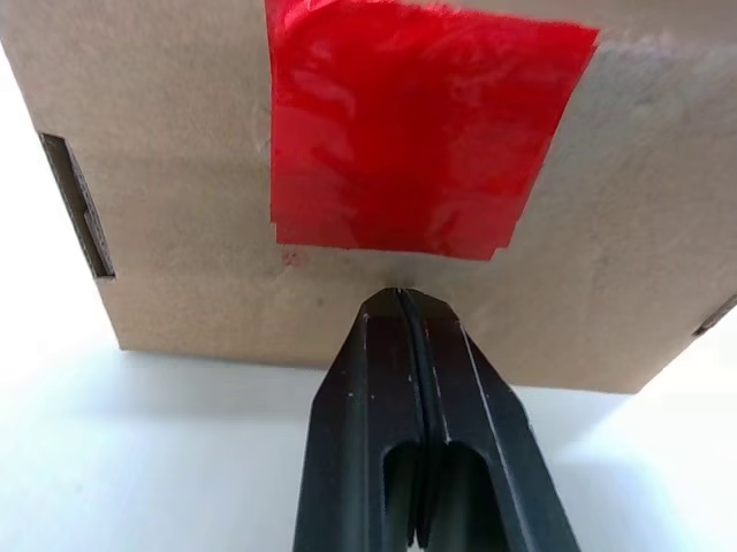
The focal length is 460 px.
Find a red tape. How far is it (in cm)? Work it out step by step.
Position in the image: (422, 125)
Opposite edges: (271, 115), (551, 139)
Apparent span = √((551 − 271)² + (139 − 115)²) = 281 px
Actual span ≈ 4.3 cm
Depth = focal length × actual span ÷ apparent span = 460 × 4.3 ÷ 281 = 7.0 cm
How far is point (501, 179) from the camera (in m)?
0.074
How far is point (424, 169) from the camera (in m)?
0.071
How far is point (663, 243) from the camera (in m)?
0.086
